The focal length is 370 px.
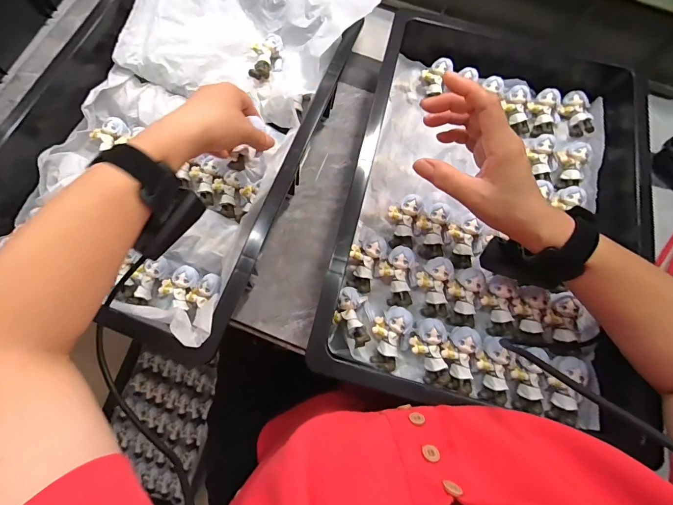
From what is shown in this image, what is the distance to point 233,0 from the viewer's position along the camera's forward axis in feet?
1.479

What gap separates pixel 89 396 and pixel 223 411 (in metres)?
0.292

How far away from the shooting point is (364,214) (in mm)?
443

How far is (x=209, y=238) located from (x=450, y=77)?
0.291 metres

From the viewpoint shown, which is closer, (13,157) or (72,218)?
(72,218)

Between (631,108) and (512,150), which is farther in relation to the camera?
(631,108)

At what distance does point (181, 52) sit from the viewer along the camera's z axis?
0.428m

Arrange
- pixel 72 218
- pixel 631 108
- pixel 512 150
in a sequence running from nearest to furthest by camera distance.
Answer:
pixel 72 218 < pixel 512 150 < pixel 631 108

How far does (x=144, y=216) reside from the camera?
254 mm

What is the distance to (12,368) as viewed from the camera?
182 mm

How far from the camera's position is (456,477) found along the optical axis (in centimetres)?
25.0

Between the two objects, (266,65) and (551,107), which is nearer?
(266,65)

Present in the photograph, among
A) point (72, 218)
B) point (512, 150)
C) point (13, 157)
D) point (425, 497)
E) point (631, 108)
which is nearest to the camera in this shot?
point (72, 218)

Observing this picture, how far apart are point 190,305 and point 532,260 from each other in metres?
0.349

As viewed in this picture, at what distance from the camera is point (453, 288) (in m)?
0.413

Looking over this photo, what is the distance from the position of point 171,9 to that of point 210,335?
0.403 meters

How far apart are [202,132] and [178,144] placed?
0.073ft

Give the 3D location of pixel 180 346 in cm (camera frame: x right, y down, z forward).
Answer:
(-13.8, 8.2, 31.6)

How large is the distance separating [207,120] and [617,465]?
35.4cm

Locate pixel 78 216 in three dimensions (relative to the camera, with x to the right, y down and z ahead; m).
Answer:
(-0.160, -0.022, 0.214)

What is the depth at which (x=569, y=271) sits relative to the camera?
0.338 meters

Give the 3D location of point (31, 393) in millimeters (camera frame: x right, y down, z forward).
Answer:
(-160, 73, 184)

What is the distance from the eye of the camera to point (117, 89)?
1.450 ft
